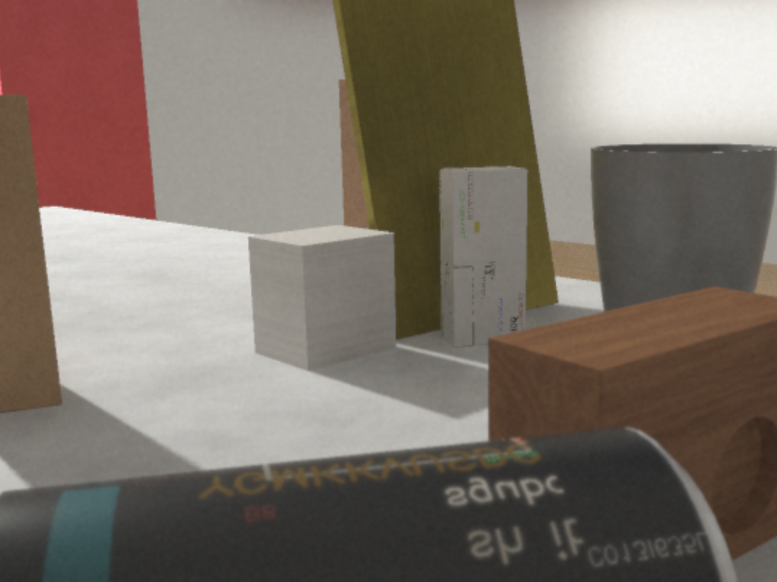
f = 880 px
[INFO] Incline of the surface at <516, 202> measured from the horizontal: 90 deg
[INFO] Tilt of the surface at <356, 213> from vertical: 0 deg
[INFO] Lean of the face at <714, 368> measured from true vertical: 0 deg
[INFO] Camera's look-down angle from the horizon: 12 deg
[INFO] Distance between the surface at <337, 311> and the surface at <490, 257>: 0.09 metres
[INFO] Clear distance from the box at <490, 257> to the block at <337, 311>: 0.03 metres
